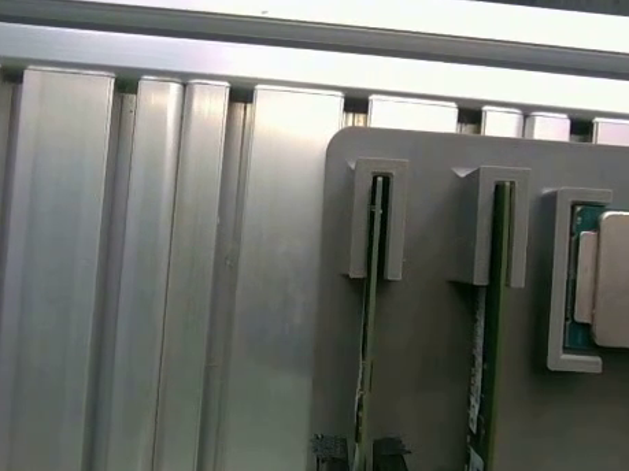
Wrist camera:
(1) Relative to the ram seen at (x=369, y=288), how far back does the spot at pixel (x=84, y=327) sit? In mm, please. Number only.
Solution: 26
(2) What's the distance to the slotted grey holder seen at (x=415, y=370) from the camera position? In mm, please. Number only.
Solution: 176
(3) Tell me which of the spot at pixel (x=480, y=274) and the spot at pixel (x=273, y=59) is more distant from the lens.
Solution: spot at pixel (x=273, y=59)
